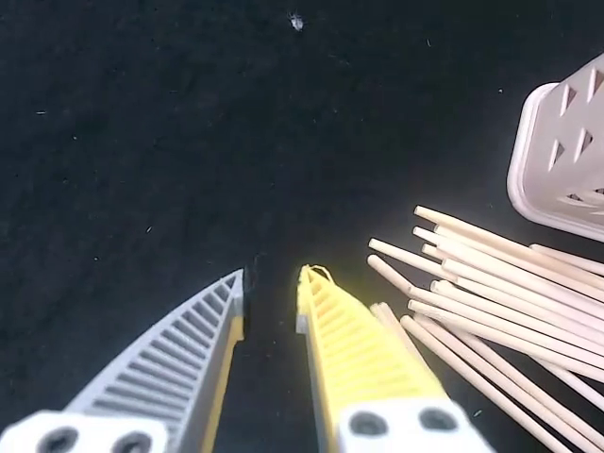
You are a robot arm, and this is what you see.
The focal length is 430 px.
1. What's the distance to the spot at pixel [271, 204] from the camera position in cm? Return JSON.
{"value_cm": 20.5}
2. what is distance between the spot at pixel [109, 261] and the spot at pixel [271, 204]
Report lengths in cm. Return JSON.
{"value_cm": 7.9}
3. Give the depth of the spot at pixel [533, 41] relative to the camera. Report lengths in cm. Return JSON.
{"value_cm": 22.2}
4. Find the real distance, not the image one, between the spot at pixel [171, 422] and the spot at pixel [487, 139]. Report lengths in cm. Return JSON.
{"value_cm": 19.7}
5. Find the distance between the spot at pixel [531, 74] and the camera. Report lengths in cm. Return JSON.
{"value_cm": 22.0}
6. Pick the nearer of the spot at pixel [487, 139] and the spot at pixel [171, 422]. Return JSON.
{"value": "spot at pixel [171, 422]"}
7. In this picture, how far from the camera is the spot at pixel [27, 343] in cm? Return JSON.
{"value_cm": 19.2}
